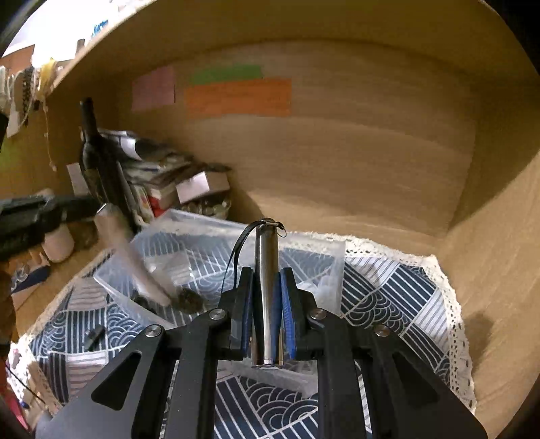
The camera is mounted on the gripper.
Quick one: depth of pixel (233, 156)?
about 36.7 centimetres
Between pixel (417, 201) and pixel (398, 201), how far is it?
about 3.7 centimetres
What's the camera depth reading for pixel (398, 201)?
about 29.6 centimetres
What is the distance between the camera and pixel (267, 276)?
about 11.0 centimetres
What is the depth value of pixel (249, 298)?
about 9.1 centimetres
